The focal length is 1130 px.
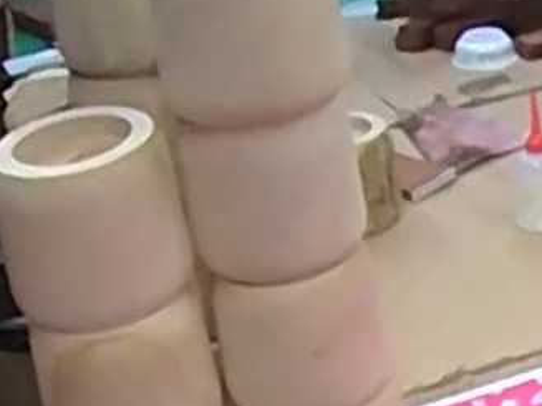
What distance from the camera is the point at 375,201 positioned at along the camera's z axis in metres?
1.489

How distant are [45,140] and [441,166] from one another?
0.845 meters

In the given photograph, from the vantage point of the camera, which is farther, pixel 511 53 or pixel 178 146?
pixel 511 53

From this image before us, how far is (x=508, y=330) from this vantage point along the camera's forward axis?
1.449 m

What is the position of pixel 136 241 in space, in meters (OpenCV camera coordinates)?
(-0.099, 0.028, 0.837)

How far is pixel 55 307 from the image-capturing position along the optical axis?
34.09 inches

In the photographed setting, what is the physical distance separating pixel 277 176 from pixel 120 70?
0.751ft

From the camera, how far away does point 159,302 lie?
882 mm

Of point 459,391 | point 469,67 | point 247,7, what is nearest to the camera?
point 247,7

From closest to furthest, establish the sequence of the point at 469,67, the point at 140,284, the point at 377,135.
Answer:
the point at 140,284, the point at 377,135, the point at 469,67

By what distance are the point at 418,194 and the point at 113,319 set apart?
30.90 inches

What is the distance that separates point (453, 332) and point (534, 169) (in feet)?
0.767

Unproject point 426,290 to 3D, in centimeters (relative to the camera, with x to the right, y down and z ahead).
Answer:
(20.4, 11.5, 147.3)

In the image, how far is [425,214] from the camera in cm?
153.1

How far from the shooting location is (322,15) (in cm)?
81.1

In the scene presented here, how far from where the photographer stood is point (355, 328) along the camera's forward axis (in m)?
0.906

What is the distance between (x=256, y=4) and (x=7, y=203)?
23.9 cm

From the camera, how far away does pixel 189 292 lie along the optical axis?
895mm

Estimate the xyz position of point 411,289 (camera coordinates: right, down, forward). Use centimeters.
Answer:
(18.5, 11.3, 147.8)

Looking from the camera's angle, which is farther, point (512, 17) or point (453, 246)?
point (512, 17)

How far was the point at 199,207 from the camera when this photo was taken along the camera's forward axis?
87.1cm

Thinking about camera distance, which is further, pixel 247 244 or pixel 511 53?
pixel 511 53

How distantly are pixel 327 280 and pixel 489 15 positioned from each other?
1377 millimetres
